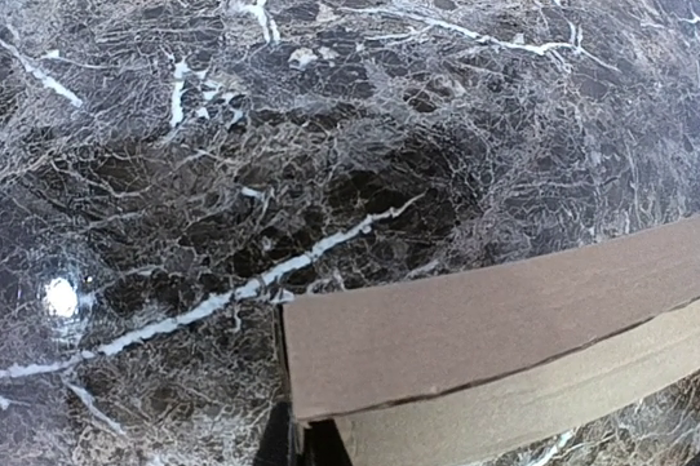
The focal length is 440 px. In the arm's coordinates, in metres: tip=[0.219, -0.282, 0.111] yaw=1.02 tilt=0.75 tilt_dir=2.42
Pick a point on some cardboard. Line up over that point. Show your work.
Cardboard: at (443, 371)
Spot straight below the gripper: (307, 420)
Error right in the image ≈ 0.027 m
Error up in the image ≈ 0.011 m
Image right, in the arm's axes = (cos(yaw), sin(yaw)) = (cos(1.02), sin(1.02)) = (0.523, 0.852)
Image up, in the arm's axes = (-sin(yaw), cos(yaw)) = (-0.852, 0.523)
Move = error right × image right + error up × image up = 0.027 × (0.523, 0.852) + 0.011 × (-0.852, 0.523) = (0.005, 0.029) m
Goal = tip + move = (0.219, -0.282) + (0.005, 0.029) = (0.224, -0.253) m
Distance to move = √(0.005² + 0.029²) = 0.029 m
Lined up to begin with (within 0.02 m)? 0.029 ≥ 0.02, so no
